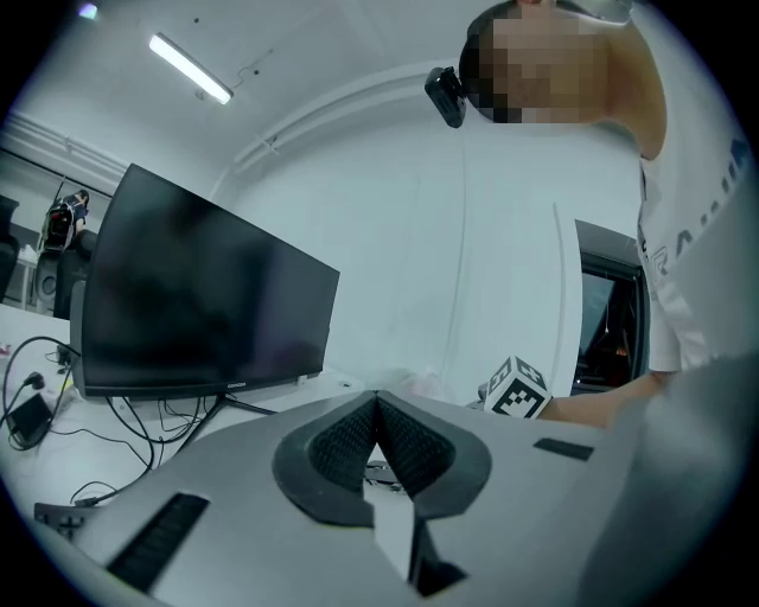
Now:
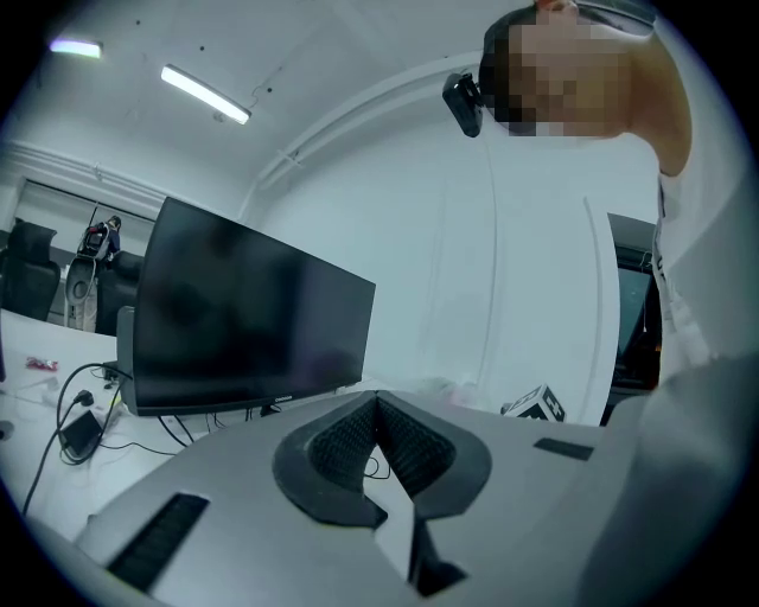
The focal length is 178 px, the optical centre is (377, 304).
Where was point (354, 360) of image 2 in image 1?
[316, 351]
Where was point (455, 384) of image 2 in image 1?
[418, 375]
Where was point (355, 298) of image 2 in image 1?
[319, 286]
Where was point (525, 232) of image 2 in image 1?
[493, 234]
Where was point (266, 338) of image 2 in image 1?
[226, 323]
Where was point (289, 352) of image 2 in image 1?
[251, 339]
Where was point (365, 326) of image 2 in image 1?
[330, 316]
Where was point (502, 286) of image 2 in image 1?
[467, 283]
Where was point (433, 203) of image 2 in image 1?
[406, 199]
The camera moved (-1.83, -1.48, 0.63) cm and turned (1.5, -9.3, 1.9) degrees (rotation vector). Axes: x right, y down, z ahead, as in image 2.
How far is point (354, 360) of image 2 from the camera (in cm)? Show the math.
In image 1: (316, 351)
Lens distortion: small
Corrected for the turn = (316, 351) rotated by (-1.5, 9.3, -1.9) degrees = (348, 356)
Parallax in x = 348 - 354 = -6 px, too small to triangulate
Depth ≈ 58.8 cm
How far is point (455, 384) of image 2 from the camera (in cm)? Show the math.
In image 1: (418, 375)
Lens distortion: too large to triangulate
Depth ≈ 58.4 cm
